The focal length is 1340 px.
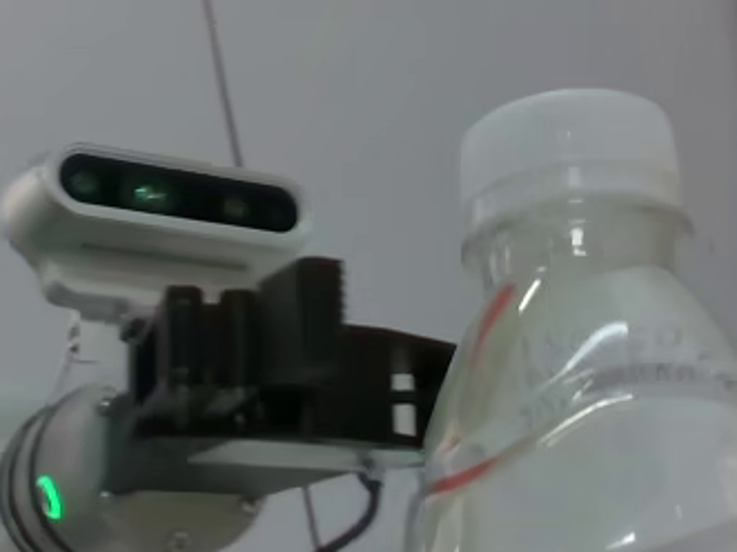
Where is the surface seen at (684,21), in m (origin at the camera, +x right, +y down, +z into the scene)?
(0.199, -0.162, 0.870)

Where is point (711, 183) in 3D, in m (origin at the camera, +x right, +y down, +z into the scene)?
(0.220, -0.060, 0.884)

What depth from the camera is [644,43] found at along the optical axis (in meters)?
0.865

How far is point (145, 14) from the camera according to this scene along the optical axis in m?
0.789

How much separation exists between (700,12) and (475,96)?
0.515 ft

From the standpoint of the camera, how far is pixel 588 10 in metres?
0.853

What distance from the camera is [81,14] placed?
0.780 meters

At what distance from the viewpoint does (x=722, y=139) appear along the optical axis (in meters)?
0.884

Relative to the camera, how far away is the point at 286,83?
0.813m

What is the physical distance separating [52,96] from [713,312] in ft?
1.453

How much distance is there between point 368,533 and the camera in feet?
2.852

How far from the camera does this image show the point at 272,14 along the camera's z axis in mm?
806

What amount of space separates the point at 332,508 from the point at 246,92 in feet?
0.885

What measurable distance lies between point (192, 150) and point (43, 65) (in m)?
0.100

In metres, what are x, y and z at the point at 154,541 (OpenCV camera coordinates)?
(-0.064, 0.079, 0.399)

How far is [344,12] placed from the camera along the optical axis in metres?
0.816
